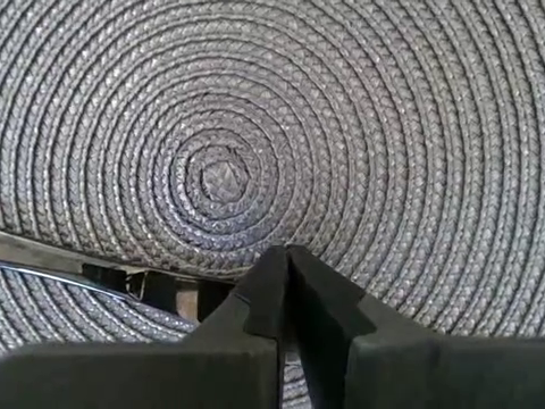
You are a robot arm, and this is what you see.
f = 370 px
range to point (x=229, y=107): 0.109 metres.
depth of point (x=544, y=125): 0.114 metres.
farther from camera (point (x=207, y=248) vs point (x=233, y=320)): Point (x=207, y=248).
camera-to-point (x=168, y=168) distance: 0.108 metres.
